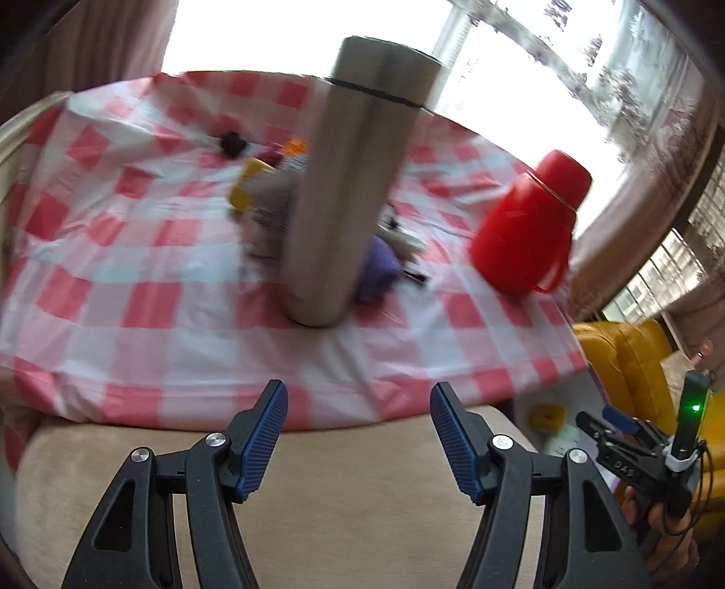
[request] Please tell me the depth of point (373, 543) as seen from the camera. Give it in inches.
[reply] 5.6 in
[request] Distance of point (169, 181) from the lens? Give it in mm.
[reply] 324 mm
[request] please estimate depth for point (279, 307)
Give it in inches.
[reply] 9.7 in
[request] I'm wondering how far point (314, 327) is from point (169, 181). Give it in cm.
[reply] 34.1 cm
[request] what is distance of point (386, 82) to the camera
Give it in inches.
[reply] 4.0 in
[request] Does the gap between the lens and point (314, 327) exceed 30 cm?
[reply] no
